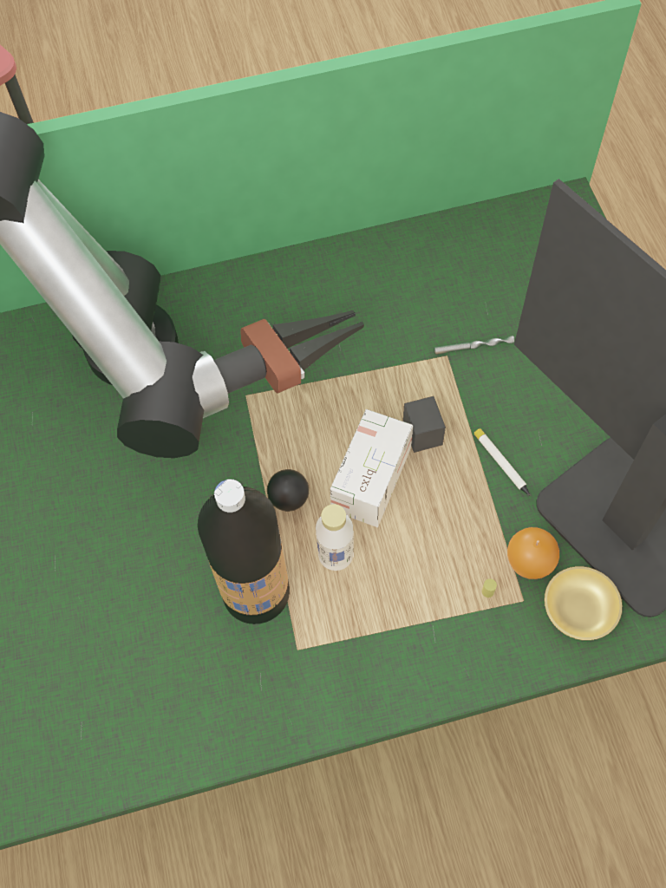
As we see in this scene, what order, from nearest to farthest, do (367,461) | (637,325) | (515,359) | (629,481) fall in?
1. (637,325)
2. (629,481)
3. (367,461)
4. (515,359)

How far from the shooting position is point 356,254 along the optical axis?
1.598m

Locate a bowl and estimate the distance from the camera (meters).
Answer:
(583, 603), 1.332 meters

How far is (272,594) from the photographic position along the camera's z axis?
49.73 inches

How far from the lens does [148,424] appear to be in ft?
4.109

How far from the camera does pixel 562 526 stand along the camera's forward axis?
4.510 feet

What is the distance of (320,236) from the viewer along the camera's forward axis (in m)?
1.610

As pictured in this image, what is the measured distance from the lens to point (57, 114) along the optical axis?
274.7cm

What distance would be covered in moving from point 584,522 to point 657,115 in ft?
5.600

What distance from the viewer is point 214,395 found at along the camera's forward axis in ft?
4.262

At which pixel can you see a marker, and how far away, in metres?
[501,460], 1.419 metres

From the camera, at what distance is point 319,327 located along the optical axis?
1.392m

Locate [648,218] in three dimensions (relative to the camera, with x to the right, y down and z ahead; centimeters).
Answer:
(77.2, -55.3, 254.5)

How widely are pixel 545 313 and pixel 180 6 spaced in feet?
6.926

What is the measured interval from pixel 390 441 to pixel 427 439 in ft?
0.219

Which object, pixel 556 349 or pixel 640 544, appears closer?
pixel 556 349

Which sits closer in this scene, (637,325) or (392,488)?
(637,325)

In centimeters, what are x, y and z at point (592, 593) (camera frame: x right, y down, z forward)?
(33.4, 19.3, 133.8)

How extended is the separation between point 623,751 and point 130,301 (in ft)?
4.168
